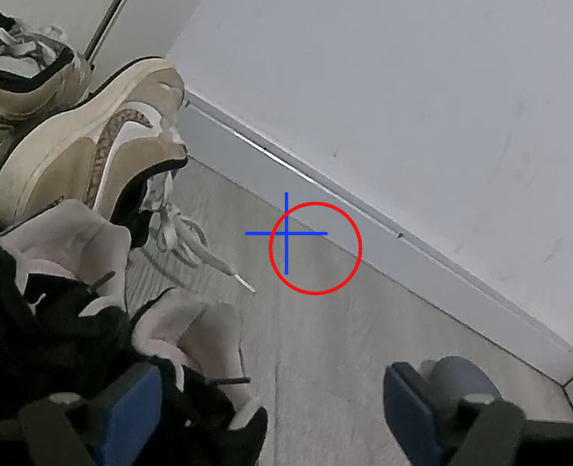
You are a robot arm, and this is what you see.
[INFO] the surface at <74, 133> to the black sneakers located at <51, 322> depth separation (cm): 13
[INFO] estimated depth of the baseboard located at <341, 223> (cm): 64
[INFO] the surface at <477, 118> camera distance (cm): 58
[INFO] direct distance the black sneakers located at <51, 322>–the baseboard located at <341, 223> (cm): 46
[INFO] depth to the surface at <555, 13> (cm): 52
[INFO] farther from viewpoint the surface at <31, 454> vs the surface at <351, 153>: surface at <351, 153>
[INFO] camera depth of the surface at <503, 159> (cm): 61
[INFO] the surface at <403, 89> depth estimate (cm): 57
